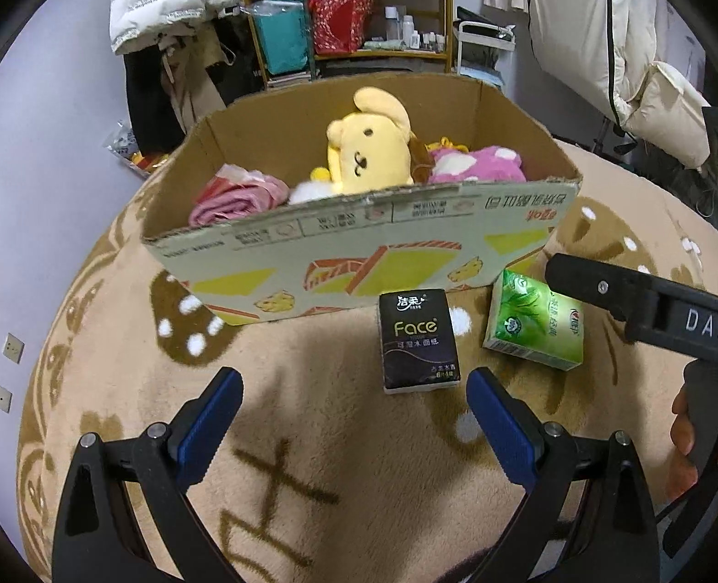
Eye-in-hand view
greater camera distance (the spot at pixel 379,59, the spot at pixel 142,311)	the spot at pixel 379,59
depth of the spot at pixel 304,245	13.1 cm
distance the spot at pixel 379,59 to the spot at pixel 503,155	95.4 cm
